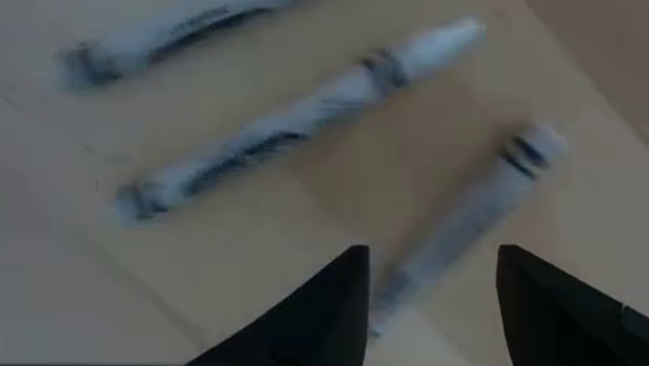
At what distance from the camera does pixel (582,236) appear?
About 0.120 m
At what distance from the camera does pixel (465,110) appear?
About 0.110 m
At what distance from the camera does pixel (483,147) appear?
About 0.113 m
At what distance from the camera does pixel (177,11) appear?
About 0.105 m
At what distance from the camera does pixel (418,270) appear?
About 0.123 m
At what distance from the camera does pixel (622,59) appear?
About 0.106 m
